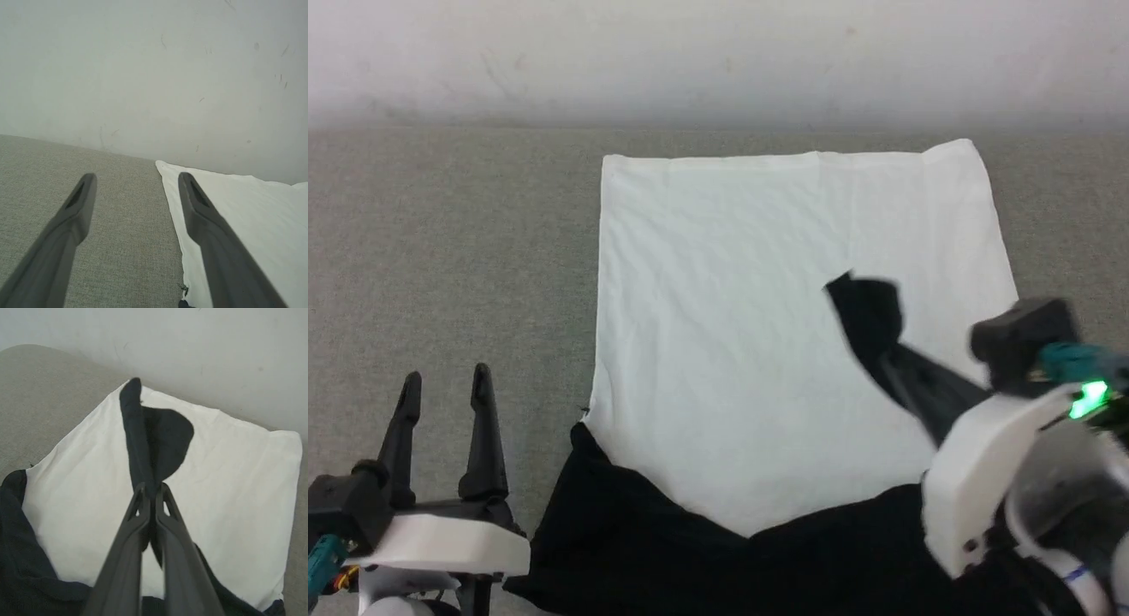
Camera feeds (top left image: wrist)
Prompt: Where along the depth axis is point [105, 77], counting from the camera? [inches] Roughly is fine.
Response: Point [105, 77] sits about 20 inches away.

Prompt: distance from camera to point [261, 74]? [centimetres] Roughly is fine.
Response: Looks like 48 centimetres.

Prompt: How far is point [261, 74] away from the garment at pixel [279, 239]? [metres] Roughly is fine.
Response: About 0.37 metres apart.

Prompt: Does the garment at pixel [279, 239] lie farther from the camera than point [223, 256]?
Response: yes

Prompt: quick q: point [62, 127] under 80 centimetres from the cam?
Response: yes

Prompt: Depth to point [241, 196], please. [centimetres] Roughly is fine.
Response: Roughly 36 centimetres.

